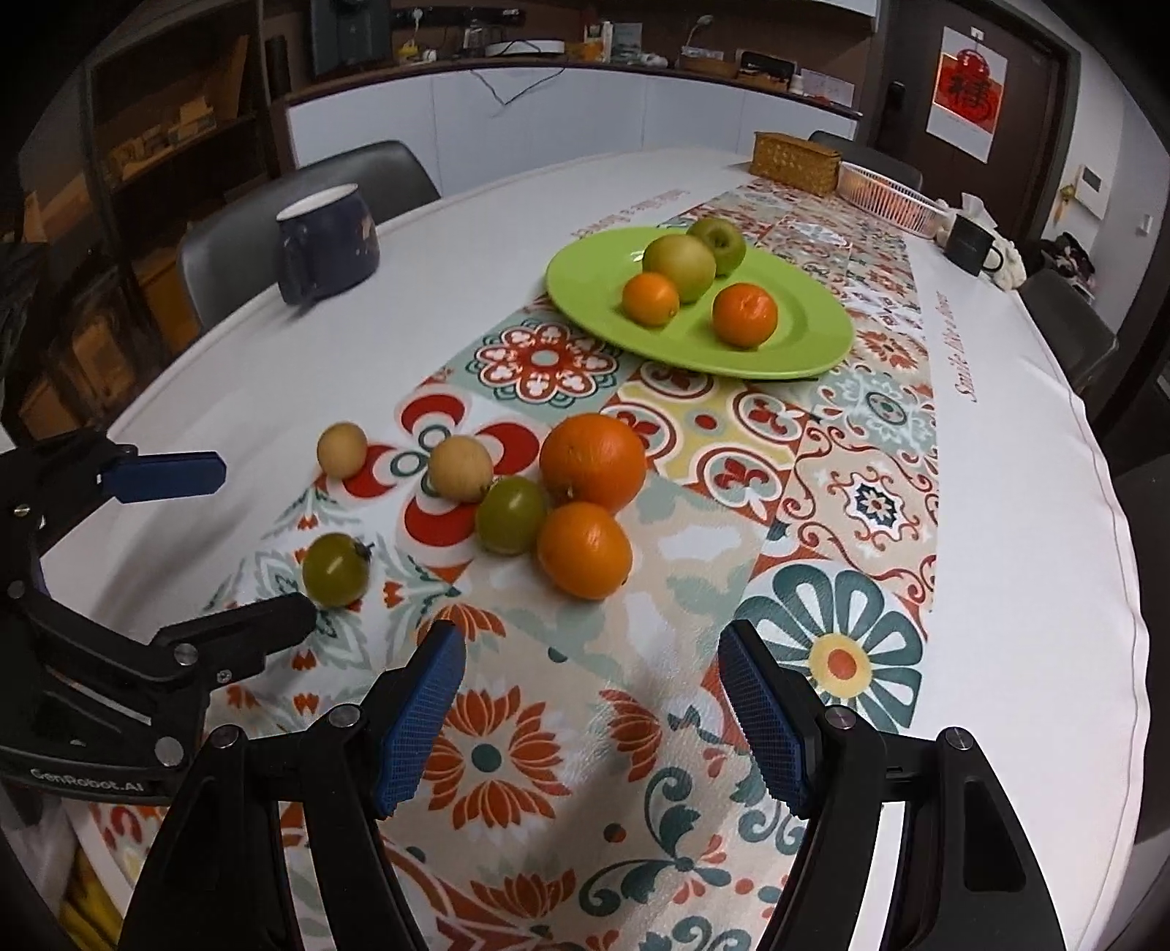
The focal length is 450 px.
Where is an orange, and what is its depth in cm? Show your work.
Position in the image: (583, 546)
Edges: (553, 511), (614, 590)
Size in pixels = sqrt((614 - 553)^2 + (590 - 511)^2) = 100 px
Real size: about 3.4 cm
Distance from the camera = focal length * real size / size in pixels = 450 * 3.4 / 100 = 15.3 cm
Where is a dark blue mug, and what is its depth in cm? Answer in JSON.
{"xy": [330, 252], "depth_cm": 27.9}
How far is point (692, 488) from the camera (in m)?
0.198
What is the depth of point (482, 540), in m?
0.166
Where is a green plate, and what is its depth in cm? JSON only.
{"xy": [586, 275], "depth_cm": 29.3}
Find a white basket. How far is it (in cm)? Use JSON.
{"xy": [867, 189], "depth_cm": 58.4}
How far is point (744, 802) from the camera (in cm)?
12.1
